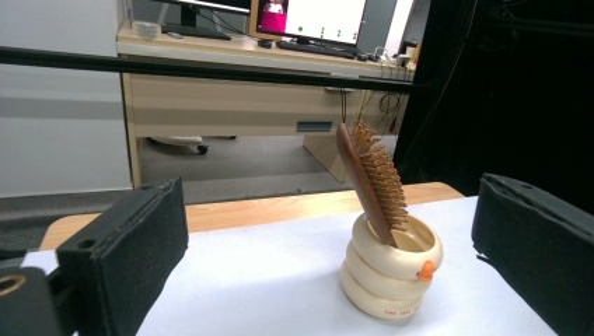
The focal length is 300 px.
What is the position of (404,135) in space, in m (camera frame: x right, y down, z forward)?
(0.560, -0.169, 1.577)

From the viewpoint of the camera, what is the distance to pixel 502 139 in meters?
1.377

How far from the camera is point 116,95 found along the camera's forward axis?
1203 millimetres

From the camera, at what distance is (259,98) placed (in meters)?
1.470

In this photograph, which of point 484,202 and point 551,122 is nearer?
point 484,202

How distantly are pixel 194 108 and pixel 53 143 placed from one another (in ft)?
1.840

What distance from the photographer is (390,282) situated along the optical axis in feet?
1.058

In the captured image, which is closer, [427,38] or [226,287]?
[226,287]

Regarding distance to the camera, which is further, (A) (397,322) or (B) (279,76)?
(B) (279,76)

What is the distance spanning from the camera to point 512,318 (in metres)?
0.382

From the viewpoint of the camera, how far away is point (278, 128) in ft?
5.232

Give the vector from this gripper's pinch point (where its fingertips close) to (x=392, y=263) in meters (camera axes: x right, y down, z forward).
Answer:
(0.088, 0.093, 0.198)

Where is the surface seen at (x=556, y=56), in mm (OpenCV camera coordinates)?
(992, -423, 1148)

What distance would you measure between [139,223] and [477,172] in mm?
1706

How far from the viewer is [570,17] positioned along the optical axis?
1094 mm

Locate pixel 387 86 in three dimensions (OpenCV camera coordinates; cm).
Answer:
(39.7, -35.6, 132.4)

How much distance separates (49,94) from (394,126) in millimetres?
1681

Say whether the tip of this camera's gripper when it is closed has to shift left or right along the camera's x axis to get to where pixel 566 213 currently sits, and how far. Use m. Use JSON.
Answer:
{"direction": "right", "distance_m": 0.050}

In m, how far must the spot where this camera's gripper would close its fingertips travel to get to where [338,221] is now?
0.410

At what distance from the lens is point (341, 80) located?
1.214 m

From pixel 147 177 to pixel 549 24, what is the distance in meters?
1.894

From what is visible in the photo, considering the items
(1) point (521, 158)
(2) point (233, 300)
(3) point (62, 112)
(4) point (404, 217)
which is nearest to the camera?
(4) point (404, 217)

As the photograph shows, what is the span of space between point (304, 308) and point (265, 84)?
123.9cm

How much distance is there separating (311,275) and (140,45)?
1120 millimetres

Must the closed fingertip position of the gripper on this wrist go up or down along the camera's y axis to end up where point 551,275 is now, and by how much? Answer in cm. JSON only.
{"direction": "down", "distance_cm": 1.8}

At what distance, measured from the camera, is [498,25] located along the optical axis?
4.172ft

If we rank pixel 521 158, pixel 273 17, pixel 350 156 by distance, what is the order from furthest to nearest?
pixel 273 17, pixel 521 158, pixel 350 156
